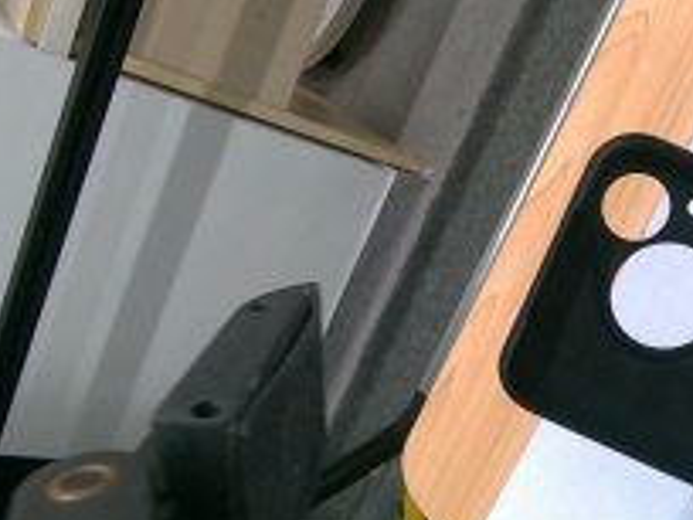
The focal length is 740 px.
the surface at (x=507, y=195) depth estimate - 1292 millimeters
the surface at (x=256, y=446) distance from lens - 73 millimeters
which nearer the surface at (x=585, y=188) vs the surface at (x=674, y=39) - the surface at (x=585, y=188)
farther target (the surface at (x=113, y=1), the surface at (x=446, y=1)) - the surface at (x=446, y=1)
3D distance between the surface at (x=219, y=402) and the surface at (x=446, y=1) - 1596 millimeters
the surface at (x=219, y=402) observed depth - 73 millimeters
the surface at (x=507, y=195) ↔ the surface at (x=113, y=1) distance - 710 millimeters
